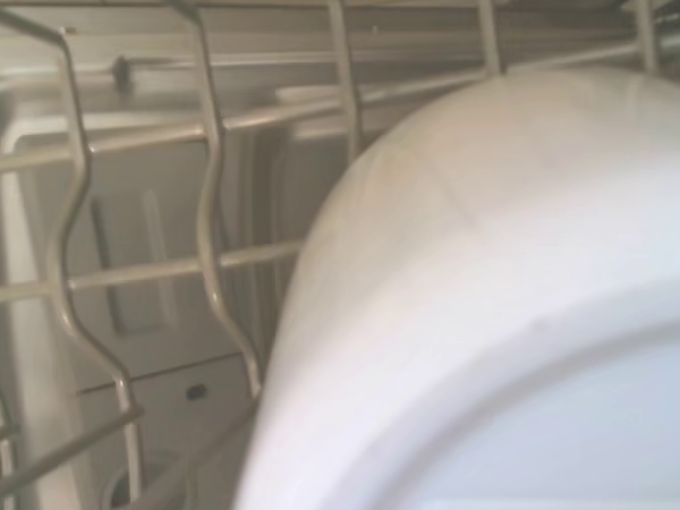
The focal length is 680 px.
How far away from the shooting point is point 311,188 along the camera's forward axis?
1.049 ft

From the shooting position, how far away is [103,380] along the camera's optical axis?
28.6cm

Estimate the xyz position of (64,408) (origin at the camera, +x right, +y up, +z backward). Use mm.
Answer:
(-113, -63, -283)

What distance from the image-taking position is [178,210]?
0.966ft

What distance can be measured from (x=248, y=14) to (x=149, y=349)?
0.159 m

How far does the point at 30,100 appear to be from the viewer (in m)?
0.284

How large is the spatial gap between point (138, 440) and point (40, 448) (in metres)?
0.038

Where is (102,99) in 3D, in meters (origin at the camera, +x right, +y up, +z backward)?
(-0.100, 0.066, -0.293)

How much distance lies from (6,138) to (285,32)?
0.131 meters

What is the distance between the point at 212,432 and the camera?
29.6cm

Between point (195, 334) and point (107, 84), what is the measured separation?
11.3cm

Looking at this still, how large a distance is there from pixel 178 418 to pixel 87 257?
0.255ft

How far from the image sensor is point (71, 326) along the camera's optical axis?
0.929ft

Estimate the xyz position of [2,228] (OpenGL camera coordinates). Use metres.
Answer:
(-0.135, 0.011, -0.278)

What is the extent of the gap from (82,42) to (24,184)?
65mm

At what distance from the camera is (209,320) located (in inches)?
11.69

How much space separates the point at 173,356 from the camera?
0.293 meters

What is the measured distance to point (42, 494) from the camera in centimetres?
28.2
